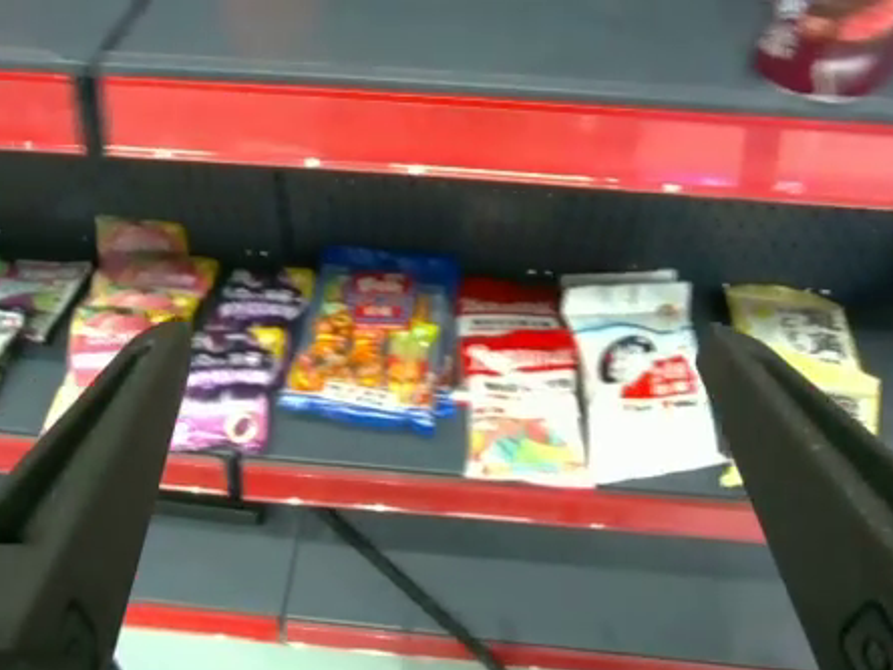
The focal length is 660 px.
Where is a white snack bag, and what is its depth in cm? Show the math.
Position in the image: (652, 433)
Edges: (627, 285), (659, 475)
Size in the image = √((659 − 627)² + (475 − 285)²) = 193 px
Actual size ≈ 20.9 cm
Distance = focal length × actual size ÷ size in the image = 660 × 20.9 ÷ 193 = 71.5 cm
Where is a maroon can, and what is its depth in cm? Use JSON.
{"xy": [835, 41], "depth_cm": 30.5}
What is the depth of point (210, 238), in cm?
81.2
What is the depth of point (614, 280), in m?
0.747
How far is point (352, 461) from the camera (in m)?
0.652
